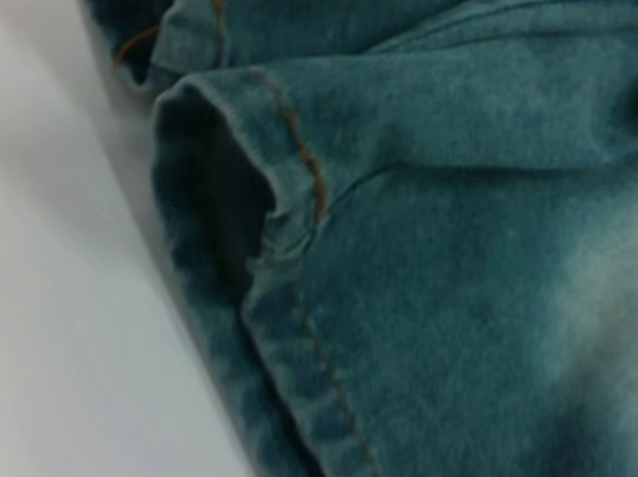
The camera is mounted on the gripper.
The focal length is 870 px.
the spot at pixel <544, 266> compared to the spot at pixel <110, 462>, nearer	spot at pixel <110, 462>
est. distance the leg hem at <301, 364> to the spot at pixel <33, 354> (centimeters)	5.8
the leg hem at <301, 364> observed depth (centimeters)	19.9
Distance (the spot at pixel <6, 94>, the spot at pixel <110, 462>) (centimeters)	8.3
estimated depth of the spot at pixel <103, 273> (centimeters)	18.9
